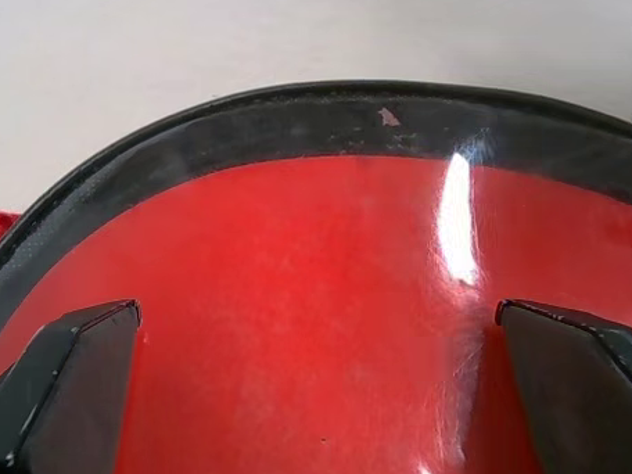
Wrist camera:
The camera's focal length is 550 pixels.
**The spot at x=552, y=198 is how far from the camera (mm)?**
133 mm

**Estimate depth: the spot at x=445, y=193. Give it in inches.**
5.2 in

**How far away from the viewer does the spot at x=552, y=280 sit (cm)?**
11.8 cm

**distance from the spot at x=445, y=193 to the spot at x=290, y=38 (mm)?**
137 mm

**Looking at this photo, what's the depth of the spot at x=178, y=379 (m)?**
0.102 m

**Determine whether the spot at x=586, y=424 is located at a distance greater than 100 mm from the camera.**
No

